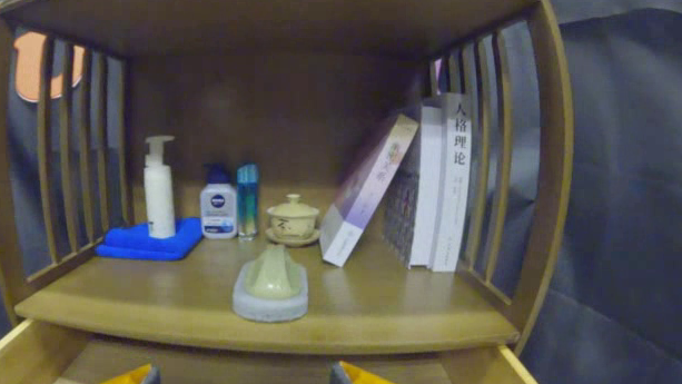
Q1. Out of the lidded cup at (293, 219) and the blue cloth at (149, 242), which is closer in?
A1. the blue cloth

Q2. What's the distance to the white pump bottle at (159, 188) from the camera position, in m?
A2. 0.496m

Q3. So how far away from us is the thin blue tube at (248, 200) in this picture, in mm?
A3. 567mm

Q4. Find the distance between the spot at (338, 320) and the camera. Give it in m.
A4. 0.322m

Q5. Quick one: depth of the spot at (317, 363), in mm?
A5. 395mm

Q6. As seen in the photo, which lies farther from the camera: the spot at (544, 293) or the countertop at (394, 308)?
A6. the countertop at (394, 308)

